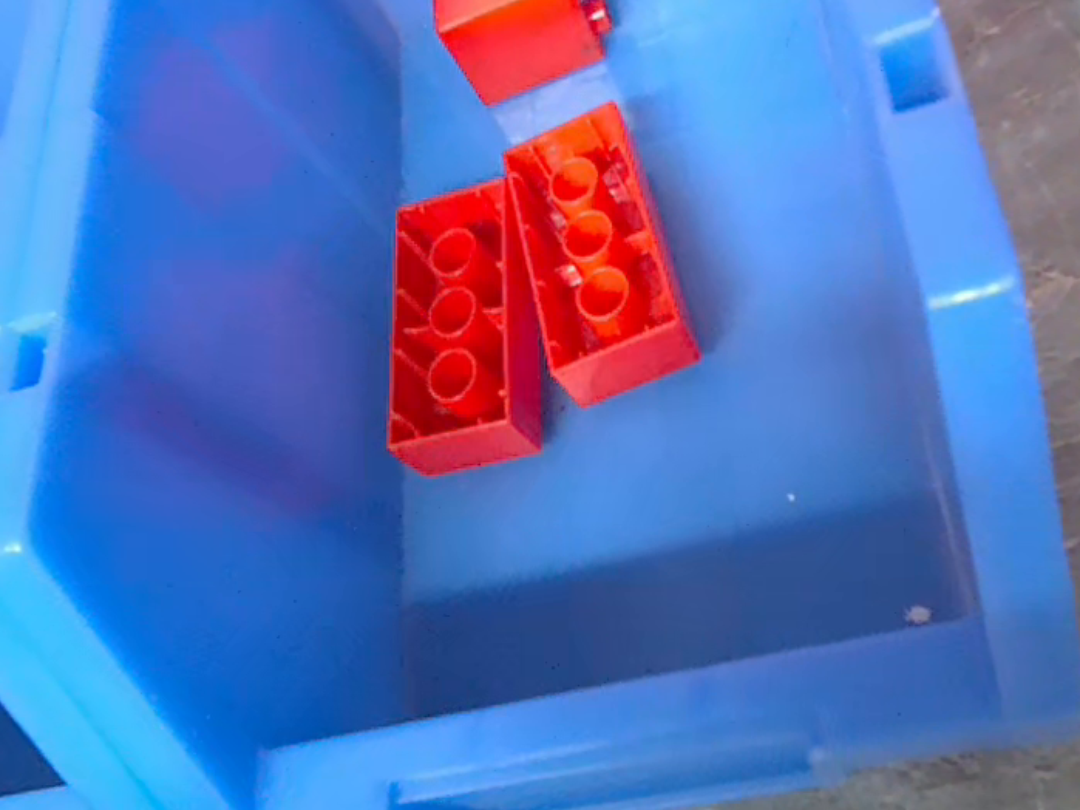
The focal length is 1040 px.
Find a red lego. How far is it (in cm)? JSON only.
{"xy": [612, 316], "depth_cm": 23.3}
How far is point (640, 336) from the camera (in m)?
0.23
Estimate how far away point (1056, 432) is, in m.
0.22
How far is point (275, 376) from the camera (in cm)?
22.5
